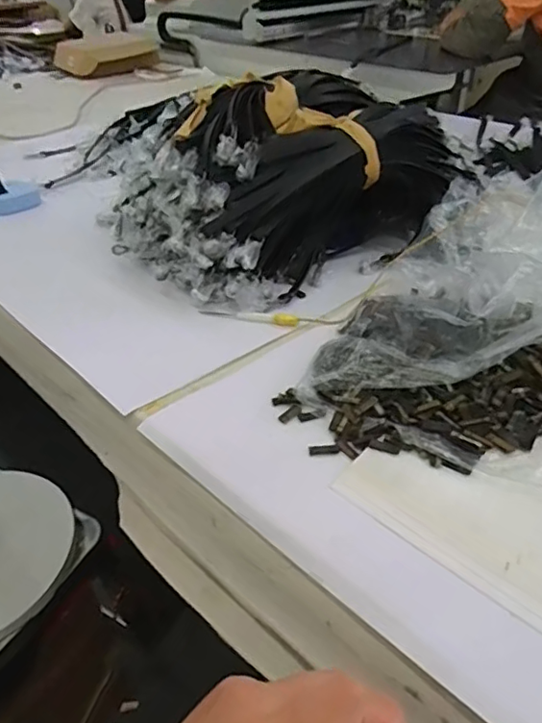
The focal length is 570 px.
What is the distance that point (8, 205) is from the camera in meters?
1.063

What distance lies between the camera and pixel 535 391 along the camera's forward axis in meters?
0.568

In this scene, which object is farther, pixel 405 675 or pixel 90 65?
pixel 90 65

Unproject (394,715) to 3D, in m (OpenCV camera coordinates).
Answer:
(0.060, 0.172, 0.274)

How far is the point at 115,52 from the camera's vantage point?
6.516ft

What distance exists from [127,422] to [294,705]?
14.54 inches

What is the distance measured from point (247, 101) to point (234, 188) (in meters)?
0.164

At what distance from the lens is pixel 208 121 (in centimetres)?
83.1

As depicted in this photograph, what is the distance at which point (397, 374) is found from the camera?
0.584 metres

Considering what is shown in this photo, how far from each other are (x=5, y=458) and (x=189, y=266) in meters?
0.557

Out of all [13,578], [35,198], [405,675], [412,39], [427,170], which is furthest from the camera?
[412,39]

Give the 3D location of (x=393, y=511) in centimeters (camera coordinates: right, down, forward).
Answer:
(10.5, 12.8, 48.4)

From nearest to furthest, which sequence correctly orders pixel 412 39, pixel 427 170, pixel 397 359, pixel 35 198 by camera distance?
pixel 397 359 < pixel 427 170 < pixel 35 198 < pixel 412 39

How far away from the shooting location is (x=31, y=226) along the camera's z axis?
3.598ft

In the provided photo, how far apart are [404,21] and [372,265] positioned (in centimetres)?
172.4

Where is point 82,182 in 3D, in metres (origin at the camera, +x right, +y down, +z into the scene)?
(-0.386, -0.366, 1.157)

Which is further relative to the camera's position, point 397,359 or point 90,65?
point 90,65

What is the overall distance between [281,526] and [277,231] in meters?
0.423

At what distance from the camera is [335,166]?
2.553 feet

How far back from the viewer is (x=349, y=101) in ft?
3.075

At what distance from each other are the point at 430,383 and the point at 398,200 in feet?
1.352

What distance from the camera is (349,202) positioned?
85.3 cm

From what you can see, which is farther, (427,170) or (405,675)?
(427,170)
